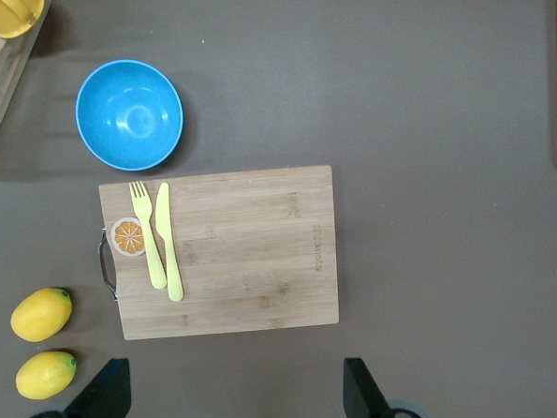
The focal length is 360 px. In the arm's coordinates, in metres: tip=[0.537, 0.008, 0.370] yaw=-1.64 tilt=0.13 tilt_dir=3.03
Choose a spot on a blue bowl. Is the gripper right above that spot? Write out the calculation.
Blue bowl: at (129, 115)
Where the gripper would land: (254, 218)
Offset right in the picture ≈ -0.166 m
Offset up in the picture ≈ 0.145 m
Picture right, in the arm's axes = (cos(yaw), sin(yaw)) = (cos(-1.64), sin(-1.64)) = (-0.069, -0.998)
Picture up, in the arm's axes = (-sin(yaw), cos(yaw)) = (0.998, -0.069)
Move = offset right × picture right + offset up × picture up = -0.166 × (-0.069, -0.998) + 0.145 × (0.998, -0.069) = (0.156, 0.156) m
Target = tip + move = (0.537, 0.008) + (0.156, 0.156) = (0.693, 0.164) m
Length of the move = √(0.156² + 0.156²) = 0.221 m
Lined up (within 0.02 m)? 0.221 ≥ 0.02, so no
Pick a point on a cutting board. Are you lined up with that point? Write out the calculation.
Cutting board: at (229, 251)
Where the gripper would land: (254, 218)
Offset right in the picture ≈ -0.037 m
Offset up in the picture ≈ -0.048 m
Picture right, in the arm's axes = (cos(yaw), sin(yaw)) = (cos(-1.64), sin(-1.64)) = (-0.069, -0.998)
Picture up, in the arm's axes = (-sin(yaw), cos(yaw)) = (0.998, -0.069)
Move = offset right × picture right + offset up × picture up = -0.037 × (-0.069, -0.998) + (-0.048) × (0.998, -0.069) = (-0.045, 0.040) m
Target = tip + move = (0.537, 0.008) + (-0.045, 0.040) = (0.492, 0.048) m
Length of the move = √((-0.045)² + 0.040²) = 0.060 m
Lined up (within 0.02 m)? 0.060 ≥ 0.02, so no
